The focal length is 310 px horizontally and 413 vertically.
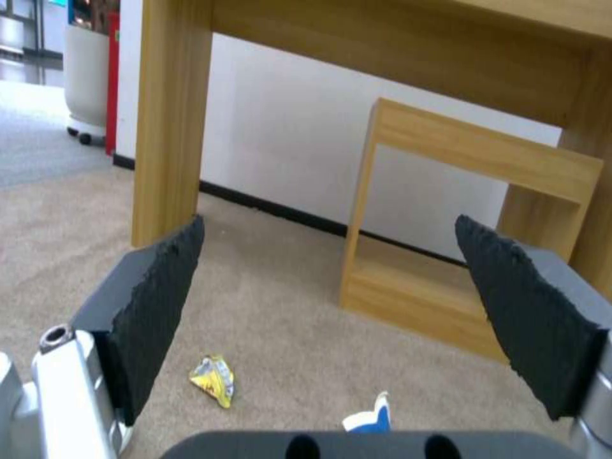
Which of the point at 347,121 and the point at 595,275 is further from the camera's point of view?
the point at 347,121

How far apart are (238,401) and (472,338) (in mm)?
639

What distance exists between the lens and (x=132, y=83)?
143.0 cm

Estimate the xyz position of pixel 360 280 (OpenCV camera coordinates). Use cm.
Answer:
(14.6, 10.3, 84.9)

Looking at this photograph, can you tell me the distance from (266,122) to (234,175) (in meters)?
0.24

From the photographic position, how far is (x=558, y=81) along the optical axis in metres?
0.94

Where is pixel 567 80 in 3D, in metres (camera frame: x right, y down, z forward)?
(0.789, -0.343, 0.932)

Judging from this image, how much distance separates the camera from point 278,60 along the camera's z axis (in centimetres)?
135.2

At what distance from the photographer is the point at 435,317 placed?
2.739ft

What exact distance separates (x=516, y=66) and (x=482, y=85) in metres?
0.10

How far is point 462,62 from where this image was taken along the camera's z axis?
984 millimetres

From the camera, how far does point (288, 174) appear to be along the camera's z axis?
1.42m

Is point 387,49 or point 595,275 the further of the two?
point 387,49

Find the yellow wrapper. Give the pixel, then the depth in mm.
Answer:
[213,378], 533 mm

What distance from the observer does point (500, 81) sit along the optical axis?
3.184 ft

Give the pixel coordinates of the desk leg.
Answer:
(165, 121)

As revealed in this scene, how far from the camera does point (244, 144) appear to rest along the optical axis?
142.7cm

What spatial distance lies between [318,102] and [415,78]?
0.45 m

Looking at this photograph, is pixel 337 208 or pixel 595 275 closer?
pixel 595 275
